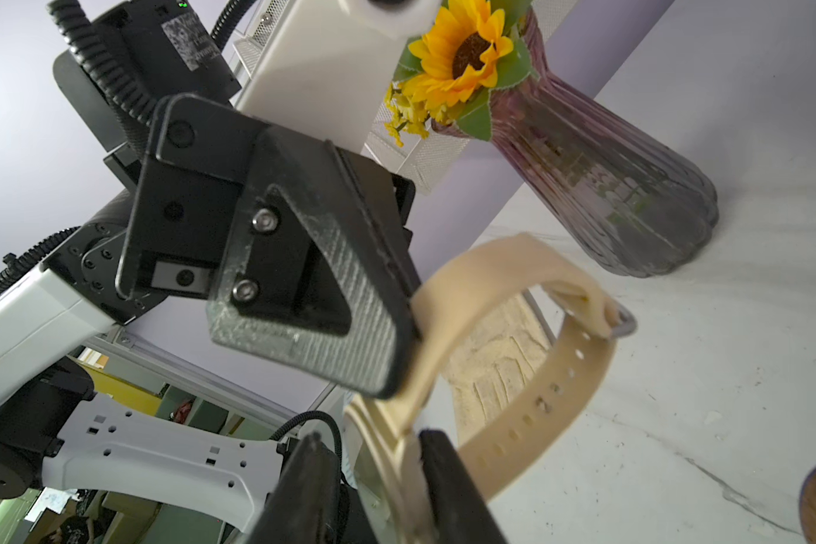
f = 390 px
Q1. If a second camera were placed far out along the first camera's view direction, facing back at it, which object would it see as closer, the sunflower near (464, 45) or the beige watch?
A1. the sunflower

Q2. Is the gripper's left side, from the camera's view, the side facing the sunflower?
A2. no

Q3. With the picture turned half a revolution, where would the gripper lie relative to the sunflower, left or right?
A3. right

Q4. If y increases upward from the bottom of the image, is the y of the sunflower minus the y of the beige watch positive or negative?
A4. positive

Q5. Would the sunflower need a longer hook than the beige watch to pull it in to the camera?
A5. yes

